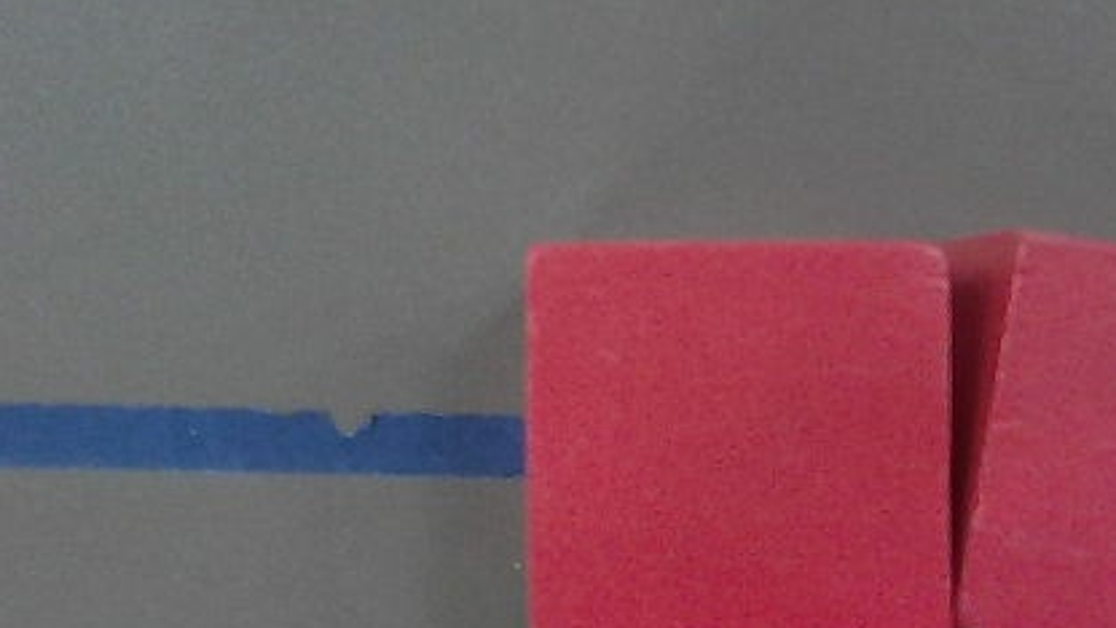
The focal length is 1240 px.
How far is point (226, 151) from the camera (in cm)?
19.4
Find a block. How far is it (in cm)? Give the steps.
Pixel: (736, 414)
Edges: (529, 452), (948, 452)
Size in the image = 948 - 529 = 419 px
Real size ≈ 5.1 cm
Depth = focal length × real size / size in the image = 1240 × 5.1 / 419 = 15.1 cm
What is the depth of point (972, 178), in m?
0.200
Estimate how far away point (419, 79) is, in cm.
19.6
